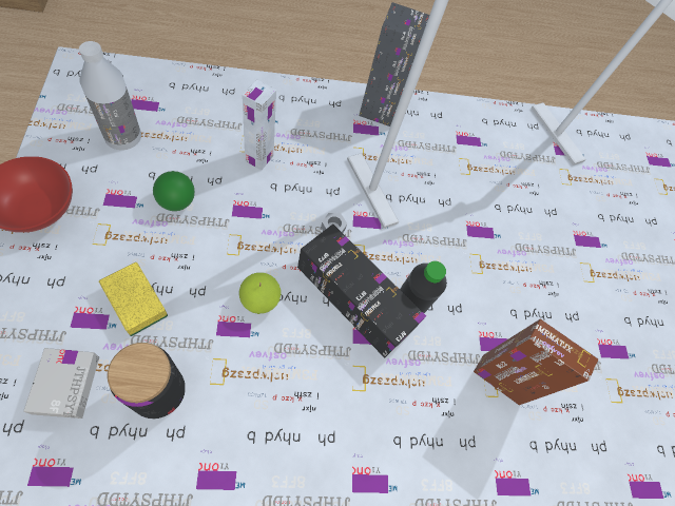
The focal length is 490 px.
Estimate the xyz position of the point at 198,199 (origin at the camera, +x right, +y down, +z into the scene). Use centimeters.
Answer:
(-24.2, -9.3, 85.9)

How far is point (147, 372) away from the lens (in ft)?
1.954

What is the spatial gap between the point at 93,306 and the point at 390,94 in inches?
24.75

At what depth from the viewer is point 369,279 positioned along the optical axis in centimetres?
75.7

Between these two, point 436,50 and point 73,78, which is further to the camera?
point 436,50

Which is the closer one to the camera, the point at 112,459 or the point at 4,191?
the point at 112,459

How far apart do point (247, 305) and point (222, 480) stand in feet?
0.799

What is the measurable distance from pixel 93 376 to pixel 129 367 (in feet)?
0.496

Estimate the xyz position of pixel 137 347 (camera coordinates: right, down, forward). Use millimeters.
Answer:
(-246, 116, 607)

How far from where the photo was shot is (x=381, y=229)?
88.5cm

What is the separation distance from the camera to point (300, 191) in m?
0.896

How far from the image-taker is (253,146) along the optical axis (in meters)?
0.853

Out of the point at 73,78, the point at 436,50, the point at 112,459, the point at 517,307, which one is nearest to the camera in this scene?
the point at 112,459

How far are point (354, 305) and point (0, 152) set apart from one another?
1.610 meters

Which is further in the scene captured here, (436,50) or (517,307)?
(436,50)

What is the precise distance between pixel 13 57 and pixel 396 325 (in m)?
1.985

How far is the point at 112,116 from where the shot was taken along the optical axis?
805 mm

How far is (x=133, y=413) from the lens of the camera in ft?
2.276

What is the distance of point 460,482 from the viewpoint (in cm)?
71.5

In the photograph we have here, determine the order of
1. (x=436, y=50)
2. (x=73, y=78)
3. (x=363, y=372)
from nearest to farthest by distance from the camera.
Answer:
(x=363, y=372)
(x=73, y=78)
(x=436, y=50)

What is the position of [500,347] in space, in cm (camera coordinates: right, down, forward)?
(24.3, 14.1, 73.4)

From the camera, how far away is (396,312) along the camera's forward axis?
2.427ft

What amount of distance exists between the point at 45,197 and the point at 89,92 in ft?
0.637
